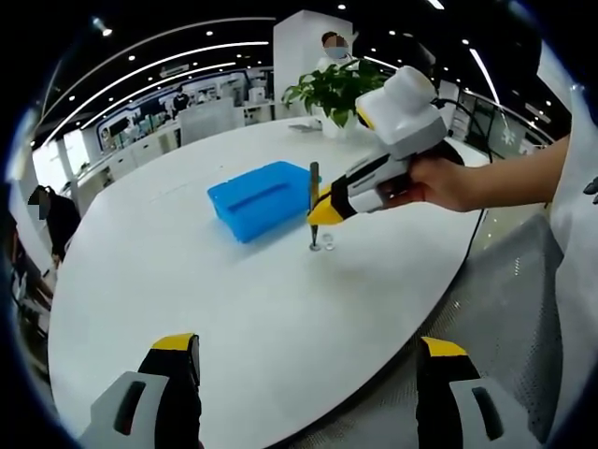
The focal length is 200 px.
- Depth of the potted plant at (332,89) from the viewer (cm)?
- Approximately 52 cm
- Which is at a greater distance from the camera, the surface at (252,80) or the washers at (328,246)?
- The surface at (252,80)
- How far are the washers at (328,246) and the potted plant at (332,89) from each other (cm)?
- Approximately 57 cm
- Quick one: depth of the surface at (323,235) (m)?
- Approximately 0.30 m
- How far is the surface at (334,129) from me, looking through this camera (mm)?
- Approximately 667 mm
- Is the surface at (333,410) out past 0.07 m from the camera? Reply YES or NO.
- YES
